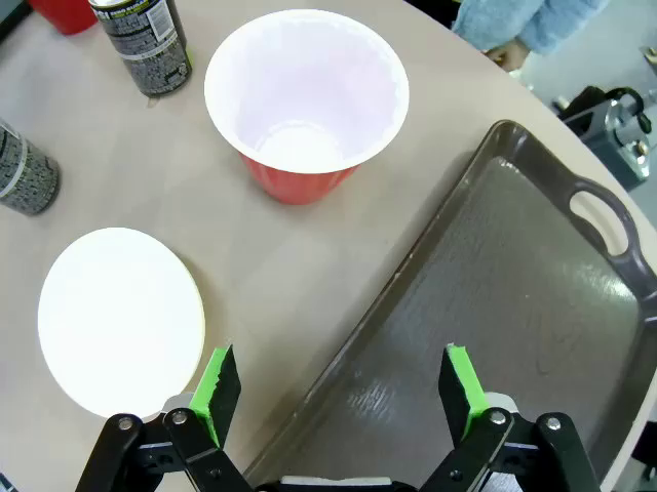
Of the two, the spot at (356, 459) and the spot at (448, 95), which one is farther back? -> The spot at (448, 95)
how far is it the spot at (336, 193) to the spot at (356, 459) -> 191 millimetres
How do the spot at (321, 411) and the spot at (193, 303) compare, which is closer to the camera? -> The spot at (193, 303)
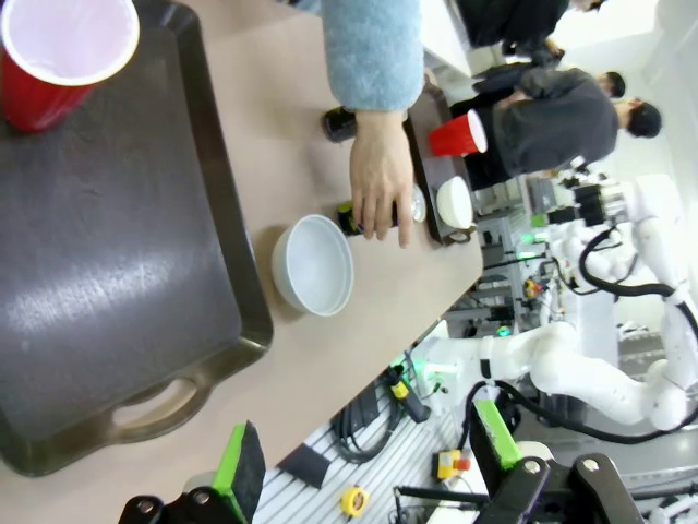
Of the two, the spot at (112, 416) and the spot at (402, 42), which one is farther back? -> The spot at (402, 42)
how far is it the spot at (402, 42) to the spot at (347, 258) -> 262 millimetres
How do the spot at (184, 85) and the spot at (441, 411) compare, which is closer to the camera? -> The spot at (184, 85)
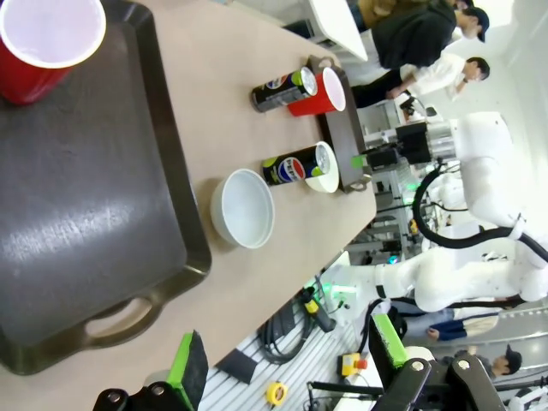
Of the two, the spot at (328, 181) and the spot at (216, 116), which one is farther back? -> The spot at (328, 181)
how far is it the spot at (328, 181) to the spot at (90, 314) -> 529 millimetres
How do the spot at (247, 323) and the spot at (31, 159) compare, which is closer to the camera? -> The spot at (31, 159)
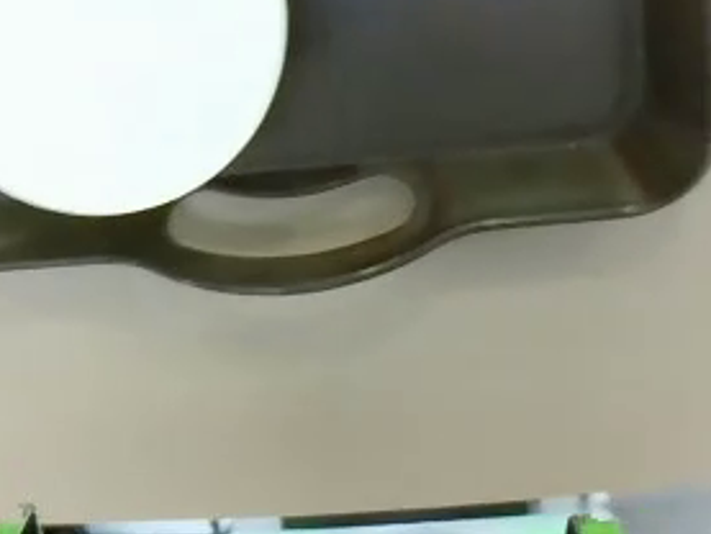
Of the two, the spot at (350, 222) and the spot at (216, 440), which one is farther back? -> The spot at (216, 440)
how far is it the spot at (501, 445) to the spot at (216, 440) -> 115 millimetres
